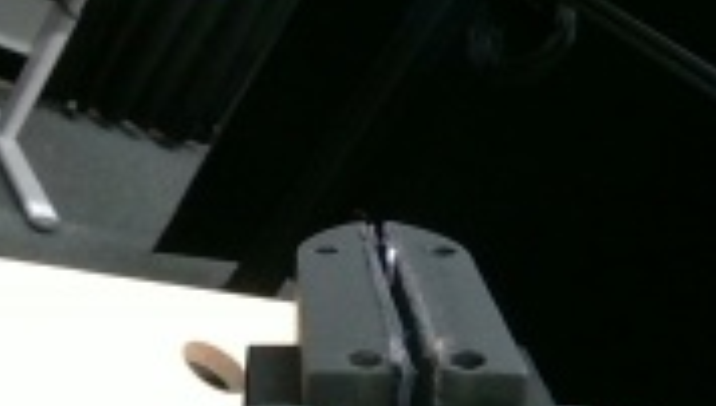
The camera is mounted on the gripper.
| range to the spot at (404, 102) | 1798 millimeters |
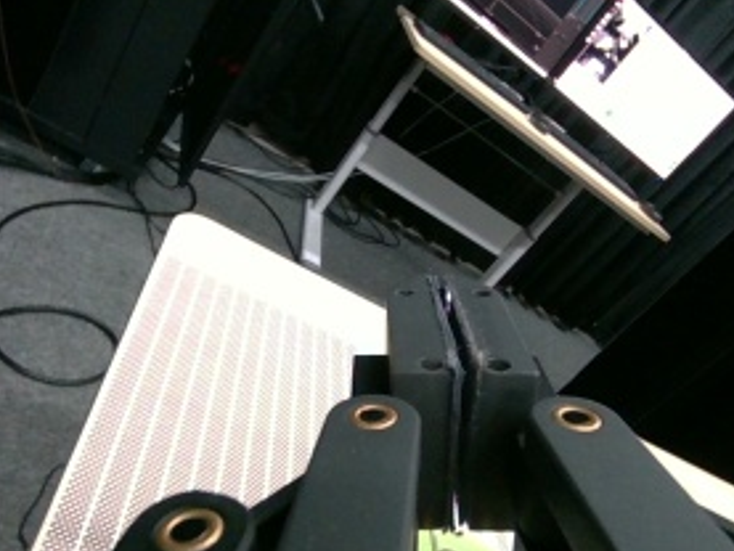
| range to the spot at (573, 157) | 1736 millimeters |
